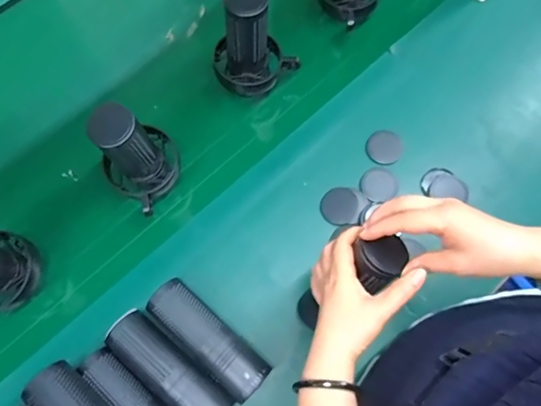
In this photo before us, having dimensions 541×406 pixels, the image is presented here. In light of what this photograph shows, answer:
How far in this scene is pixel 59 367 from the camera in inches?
19.45

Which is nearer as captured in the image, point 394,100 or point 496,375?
point 496,375

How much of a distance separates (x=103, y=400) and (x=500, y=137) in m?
0.619

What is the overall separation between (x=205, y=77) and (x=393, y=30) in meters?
0.409

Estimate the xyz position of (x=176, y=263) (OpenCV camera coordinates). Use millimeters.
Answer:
(-123, 79, 598)

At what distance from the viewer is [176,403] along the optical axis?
0.510 metres

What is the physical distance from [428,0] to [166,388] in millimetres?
788

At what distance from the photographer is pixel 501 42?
700mm

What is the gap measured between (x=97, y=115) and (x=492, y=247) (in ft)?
1.343

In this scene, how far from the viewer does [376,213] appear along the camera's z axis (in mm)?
441

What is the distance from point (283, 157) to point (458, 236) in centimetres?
29.8

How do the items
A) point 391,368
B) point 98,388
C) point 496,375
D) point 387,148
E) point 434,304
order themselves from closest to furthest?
point 496,375, point 391,368, point 98,388, point 434,304, point 387,148

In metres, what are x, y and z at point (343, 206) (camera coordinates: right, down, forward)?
(0.100, 0.004, 0.621)

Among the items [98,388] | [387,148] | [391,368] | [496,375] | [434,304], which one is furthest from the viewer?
[387,148]

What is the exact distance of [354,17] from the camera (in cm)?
69.3

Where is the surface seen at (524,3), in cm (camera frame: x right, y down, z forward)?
(40.5, -31.9, 72.3)

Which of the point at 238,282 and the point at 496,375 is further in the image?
the point at 238,282

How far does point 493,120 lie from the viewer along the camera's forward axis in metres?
0.658

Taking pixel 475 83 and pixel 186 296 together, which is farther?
pixel 475 83

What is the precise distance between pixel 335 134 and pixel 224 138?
182mm

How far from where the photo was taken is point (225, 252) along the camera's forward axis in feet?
1.981

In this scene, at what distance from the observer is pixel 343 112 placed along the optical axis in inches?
26.11

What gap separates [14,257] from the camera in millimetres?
572
